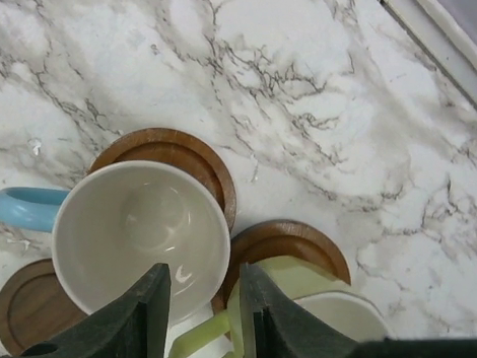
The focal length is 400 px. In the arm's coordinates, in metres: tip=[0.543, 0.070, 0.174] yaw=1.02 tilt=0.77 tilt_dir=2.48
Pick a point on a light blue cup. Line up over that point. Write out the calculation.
Light blue cup: pixel (140, 234)
Going straight down, the gripper lands at: (187, 223)
Gap right in the image: about -0.034 m
Gap up in the image: about -0.008 m
Image right, in the arm's axes = (cos(yaw), sin(yaw)) = (cos(1.02), sin(1.02)) = (0.523, 0.852)
Image up, in the arm's axes = (-sin(yaw), cos(yaw)) = (-0.852, 0.523)
Move = gap right * image right + gap up * image up = -0.034 * (0.523, 0.852) + (-0.008) * (-0.852, 0.523) = (-0.011, -0.033) m
Target = tip + move = (0.543, 0.070) + (-0.011, -0.033) = (0.532, 0.037) m
Length of the move = sqrt((-0.011)^2 + (-0.033)^2) = 0.035 m
Lined up before moving (within 0.02 m)? 0.035 >= 0.02, so no
